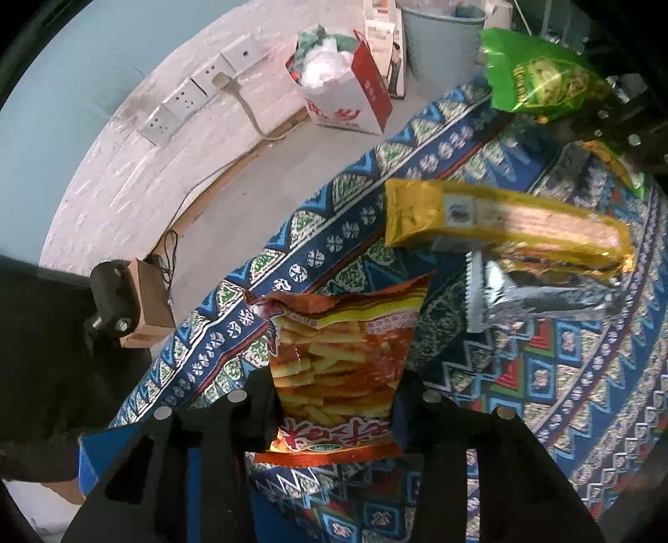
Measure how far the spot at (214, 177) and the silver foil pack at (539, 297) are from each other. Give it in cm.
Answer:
78.7 cm.
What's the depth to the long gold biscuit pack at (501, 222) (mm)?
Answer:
117 mm.
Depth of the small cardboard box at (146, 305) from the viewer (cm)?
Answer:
60.1 cm.
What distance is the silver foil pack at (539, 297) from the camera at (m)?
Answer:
0.123 m.
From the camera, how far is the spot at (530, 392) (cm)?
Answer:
12.5 cm.
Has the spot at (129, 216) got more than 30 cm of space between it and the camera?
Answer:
Yep.
